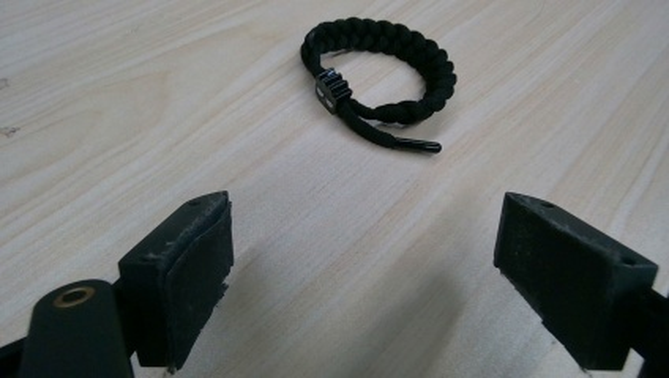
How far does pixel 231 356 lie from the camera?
0.321 ft

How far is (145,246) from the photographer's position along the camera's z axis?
65mm

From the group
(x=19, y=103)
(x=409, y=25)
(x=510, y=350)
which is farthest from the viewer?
(x=409, y=25)

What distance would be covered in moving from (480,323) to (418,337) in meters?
0.02

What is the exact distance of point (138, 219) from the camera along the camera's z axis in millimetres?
116

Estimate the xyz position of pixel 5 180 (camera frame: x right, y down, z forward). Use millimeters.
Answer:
(-116, -3, 120)

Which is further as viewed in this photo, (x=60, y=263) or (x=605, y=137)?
(x=605, y=137)

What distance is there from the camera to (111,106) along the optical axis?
0.14 meters

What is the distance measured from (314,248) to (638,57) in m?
0.19

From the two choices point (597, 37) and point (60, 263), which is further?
point (597, 37)

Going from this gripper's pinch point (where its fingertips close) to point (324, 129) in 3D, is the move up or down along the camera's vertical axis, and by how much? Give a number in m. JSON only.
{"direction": "up", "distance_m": 0.031}

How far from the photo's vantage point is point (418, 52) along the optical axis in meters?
0.15

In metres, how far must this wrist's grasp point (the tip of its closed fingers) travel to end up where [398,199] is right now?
0.02

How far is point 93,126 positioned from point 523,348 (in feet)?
0.56

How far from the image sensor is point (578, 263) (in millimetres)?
69

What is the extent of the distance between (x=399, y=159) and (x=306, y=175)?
0.121ft

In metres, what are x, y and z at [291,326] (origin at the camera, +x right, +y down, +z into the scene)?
(-0.013, 0.041, 0.103)

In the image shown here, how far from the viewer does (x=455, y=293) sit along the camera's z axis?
0.11 m

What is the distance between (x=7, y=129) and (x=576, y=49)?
0.836 feet

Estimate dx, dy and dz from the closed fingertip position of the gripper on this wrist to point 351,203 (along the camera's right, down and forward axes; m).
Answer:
(-0.004, -0.002, 0.010)

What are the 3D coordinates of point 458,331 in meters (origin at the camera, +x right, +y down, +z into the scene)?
(0.038, 0.044, 0.105)

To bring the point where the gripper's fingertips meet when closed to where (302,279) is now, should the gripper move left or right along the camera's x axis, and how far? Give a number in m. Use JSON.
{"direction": "left", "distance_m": 0.020}

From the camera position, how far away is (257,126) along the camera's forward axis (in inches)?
5.40

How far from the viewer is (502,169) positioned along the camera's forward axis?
13.4 cm

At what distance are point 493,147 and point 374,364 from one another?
0.313 ft

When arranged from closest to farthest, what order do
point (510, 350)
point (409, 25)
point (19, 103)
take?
point (510, 350), point (19, 103), point (409, 25)

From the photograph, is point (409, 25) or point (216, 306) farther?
point (409, 25)
